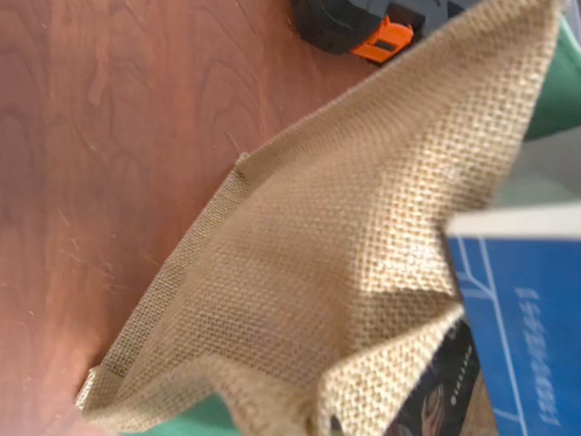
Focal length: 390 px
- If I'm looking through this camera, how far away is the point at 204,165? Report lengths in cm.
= 29.4
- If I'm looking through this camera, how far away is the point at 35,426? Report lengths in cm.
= 23.2
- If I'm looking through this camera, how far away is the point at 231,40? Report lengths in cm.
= 31.7
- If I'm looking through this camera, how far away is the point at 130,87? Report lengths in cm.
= 27.5
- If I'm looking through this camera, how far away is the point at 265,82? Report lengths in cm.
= 32.8
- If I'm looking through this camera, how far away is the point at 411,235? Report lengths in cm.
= 11.5
